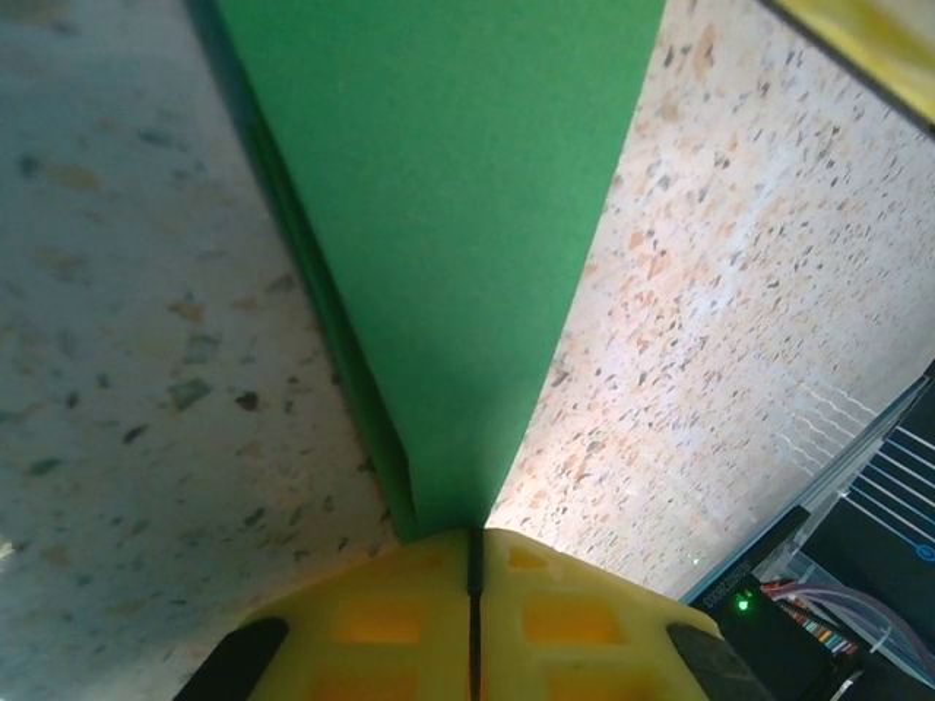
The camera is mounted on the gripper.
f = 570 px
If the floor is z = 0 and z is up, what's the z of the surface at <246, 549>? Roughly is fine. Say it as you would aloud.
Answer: Zero centimetres.
